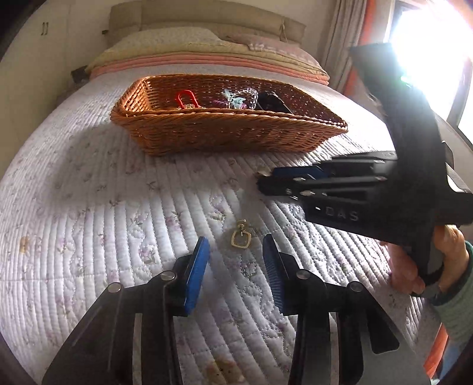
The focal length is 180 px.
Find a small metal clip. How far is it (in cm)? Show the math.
Location: (240, 224)
Endpoints: (234, 231), (251, 236)
Size in the image = √((251 - 234)² + (236 - 231)²) = 18 px
Physical size ≈ 1.4 cm
Depth = focal length · physical size / size in the image = 180 · 1.4 / 18 = 14.0 cm
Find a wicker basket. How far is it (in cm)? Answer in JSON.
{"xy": [268, 127], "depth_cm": 17.3}
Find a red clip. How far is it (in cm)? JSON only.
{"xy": [184, 91], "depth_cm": 21.4}
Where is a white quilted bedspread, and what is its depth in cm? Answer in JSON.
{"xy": [92, 213], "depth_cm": 12.5}
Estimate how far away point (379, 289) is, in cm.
11.6
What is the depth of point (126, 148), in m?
0.191
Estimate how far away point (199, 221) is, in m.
0.142
